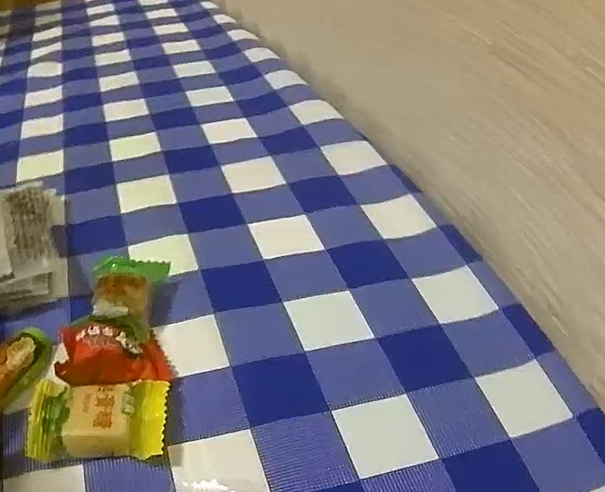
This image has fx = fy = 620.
how far point (542, 206) from the yellow-green sweet located at (98, 422)
Roughly is fine. Tell me briefly.
Estimated: 7 inches.
Please report the distance between the lens and the yellow-green sweet located at (98, 422). Roughly is fine. Tell me briefly.
That's 7 inches.
Give me the range from the camera to point (180, 321). Roughly is fine. Tell me briefly.
Approximately 9 inches.
Find the distance between point (15, 161) and the camera. Roughly is fine. Tell me briefly.
Point (15, 161) sits about 13 inches away.
